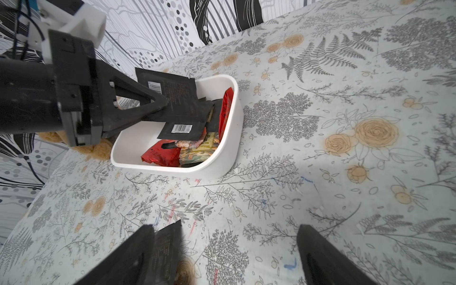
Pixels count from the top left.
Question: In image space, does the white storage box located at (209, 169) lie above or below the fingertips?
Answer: above

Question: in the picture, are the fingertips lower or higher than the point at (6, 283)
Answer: higher

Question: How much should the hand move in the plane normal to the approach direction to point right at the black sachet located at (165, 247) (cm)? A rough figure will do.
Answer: left by 9cm; down by 14cm

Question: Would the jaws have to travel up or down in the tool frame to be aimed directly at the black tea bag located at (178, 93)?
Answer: up

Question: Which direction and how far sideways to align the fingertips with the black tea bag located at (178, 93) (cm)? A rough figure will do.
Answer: left by 8cm

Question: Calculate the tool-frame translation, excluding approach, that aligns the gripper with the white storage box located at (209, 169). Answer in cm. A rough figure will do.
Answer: left by 2cm; down by 3cm

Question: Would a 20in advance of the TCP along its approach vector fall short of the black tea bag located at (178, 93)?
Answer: nope

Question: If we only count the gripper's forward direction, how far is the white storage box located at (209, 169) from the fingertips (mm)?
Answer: 106mm

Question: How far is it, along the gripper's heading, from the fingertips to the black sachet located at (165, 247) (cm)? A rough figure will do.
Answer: 8cm

